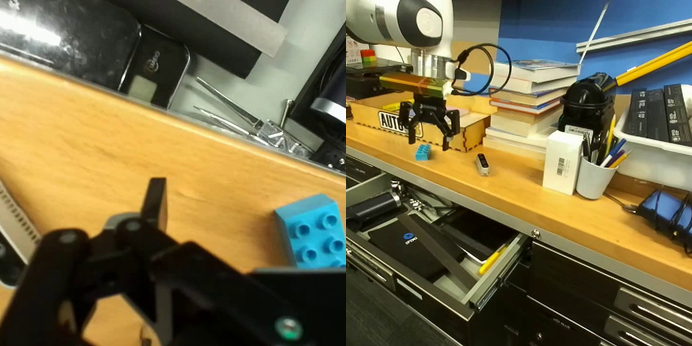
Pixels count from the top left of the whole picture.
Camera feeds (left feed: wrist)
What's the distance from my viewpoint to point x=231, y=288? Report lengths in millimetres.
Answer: about 78 mm
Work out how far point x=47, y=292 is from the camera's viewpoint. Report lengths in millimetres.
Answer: about 85 mm
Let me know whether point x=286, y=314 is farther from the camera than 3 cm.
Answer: yes
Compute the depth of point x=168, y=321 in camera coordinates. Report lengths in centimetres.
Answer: about 9.9 cm
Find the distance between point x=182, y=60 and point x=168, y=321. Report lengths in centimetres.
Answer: about 27.4 cm
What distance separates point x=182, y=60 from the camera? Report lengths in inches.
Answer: about 13.0 in
